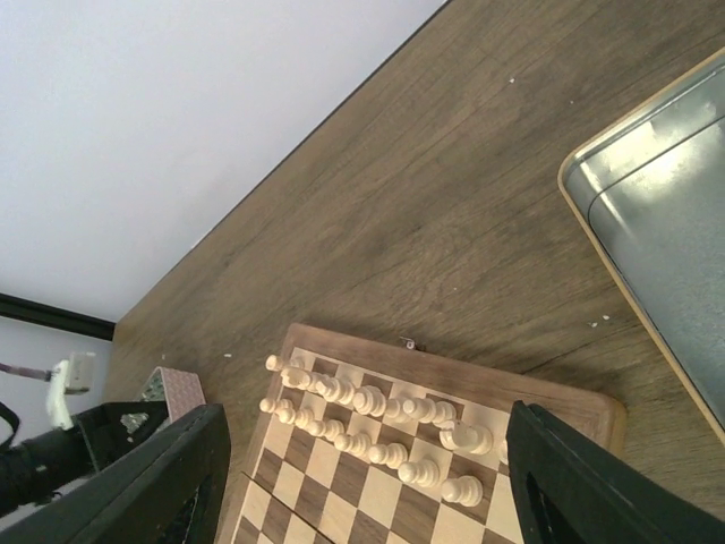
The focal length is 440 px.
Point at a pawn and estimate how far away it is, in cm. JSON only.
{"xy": [465, 490], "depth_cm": 24.5}
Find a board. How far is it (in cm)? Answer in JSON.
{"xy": [348, 499], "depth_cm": 31.3}
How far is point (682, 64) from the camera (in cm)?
28.3
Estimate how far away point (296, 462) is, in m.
0.360
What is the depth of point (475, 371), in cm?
28.2
